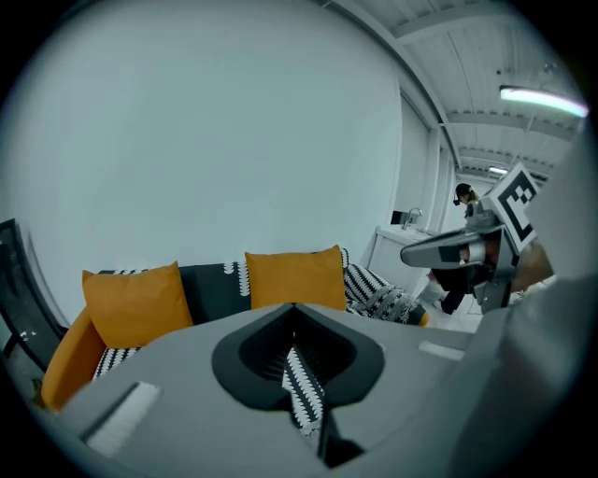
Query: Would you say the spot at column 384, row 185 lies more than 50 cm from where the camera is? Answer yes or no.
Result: Yes
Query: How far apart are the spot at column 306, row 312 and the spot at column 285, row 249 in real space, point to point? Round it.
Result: 70 cm
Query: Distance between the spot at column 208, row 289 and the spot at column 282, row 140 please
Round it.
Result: 80 cm
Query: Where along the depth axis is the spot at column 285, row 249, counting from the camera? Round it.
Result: 79 cm
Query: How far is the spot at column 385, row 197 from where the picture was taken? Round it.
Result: 106 cm
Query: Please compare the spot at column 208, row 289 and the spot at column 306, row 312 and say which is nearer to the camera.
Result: The spot at column 306, row 312
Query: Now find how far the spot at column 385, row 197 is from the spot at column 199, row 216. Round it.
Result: 132 cm
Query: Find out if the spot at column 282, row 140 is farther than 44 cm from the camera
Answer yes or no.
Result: Yes
